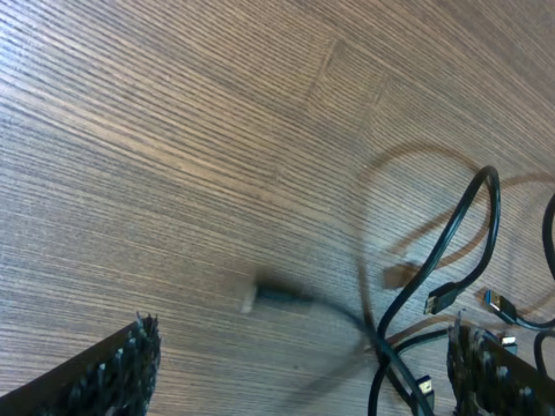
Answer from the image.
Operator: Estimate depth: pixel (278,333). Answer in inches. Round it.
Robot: Around 9 inches.
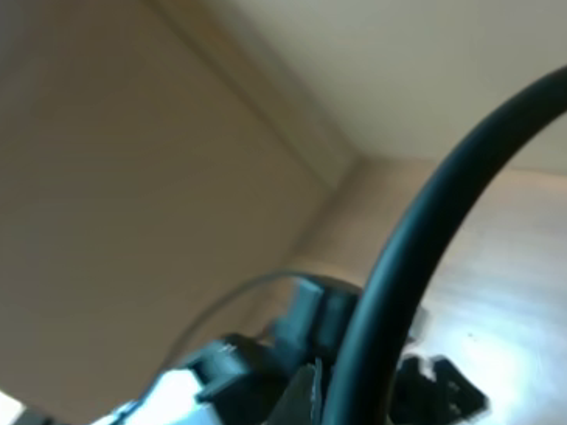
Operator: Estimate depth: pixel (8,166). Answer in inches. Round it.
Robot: Around 33 inches.
